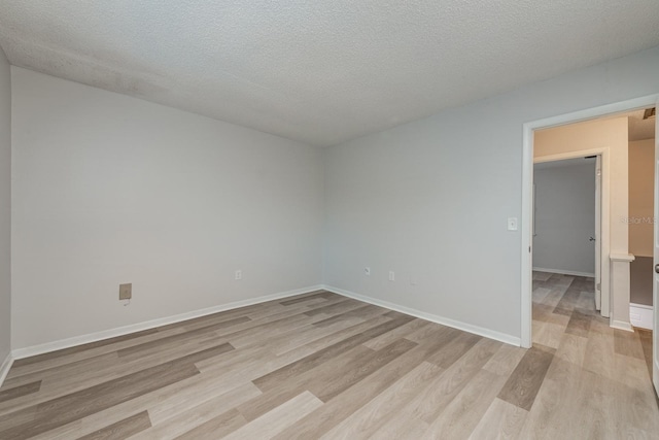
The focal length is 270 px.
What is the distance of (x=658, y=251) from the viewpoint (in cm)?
179

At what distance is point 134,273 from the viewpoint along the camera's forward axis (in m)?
2.78

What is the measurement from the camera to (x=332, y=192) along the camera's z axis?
4.49 metres

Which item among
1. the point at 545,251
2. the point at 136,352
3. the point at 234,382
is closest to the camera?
the point at 234,382

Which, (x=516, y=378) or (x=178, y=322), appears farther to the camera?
(x=178, y=322)

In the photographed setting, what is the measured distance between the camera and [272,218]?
155 inches

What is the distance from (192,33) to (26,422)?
2501 mm

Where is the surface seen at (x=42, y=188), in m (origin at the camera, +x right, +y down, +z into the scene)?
(-2.44, -0.27, 2.32)

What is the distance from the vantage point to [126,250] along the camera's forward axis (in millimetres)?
2732

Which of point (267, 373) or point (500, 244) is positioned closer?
point (267, 373)

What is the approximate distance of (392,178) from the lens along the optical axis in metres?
3.59

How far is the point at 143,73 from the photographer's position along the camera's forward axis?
7.57ft

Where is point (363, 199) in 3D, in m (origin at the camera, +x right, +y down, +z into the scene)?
(0.50, -0.30, 3.96)

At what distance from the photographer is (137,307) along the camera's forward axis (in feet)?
9.16

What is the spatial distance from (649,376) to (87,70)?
16.2 feet

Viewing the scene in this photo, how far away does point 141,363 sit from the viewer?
2.17m

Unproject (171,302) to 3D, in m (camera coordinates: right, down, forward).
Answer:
(-1.75, 0.91, 3.02)

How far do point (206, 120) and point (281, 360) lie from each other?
2.78 m

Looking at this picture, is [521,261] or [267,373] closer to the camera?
[267,373]

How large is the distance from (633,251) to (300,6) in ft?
18.0

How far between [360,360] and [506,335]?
1.45 m

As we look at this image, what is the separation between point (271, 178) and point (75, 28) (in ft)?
7.87

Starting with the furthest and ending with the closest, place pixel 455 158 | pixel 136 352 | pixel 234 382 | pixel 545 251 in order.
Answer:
pixel 545 251
pixel 455 158
pixel 136 352
pixel 234 382
